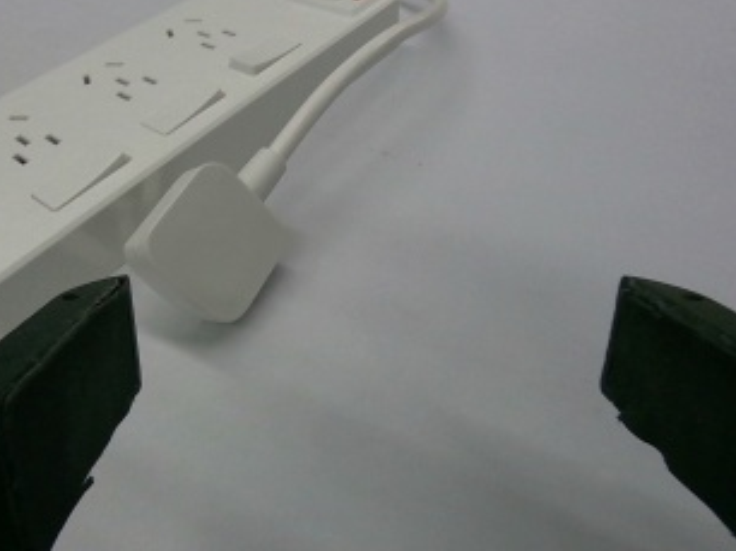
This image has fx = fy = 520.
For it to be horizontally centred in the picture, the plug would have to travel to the right.
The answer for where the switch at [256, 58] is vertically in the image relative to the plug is up.
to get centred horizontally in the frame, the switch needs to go right.
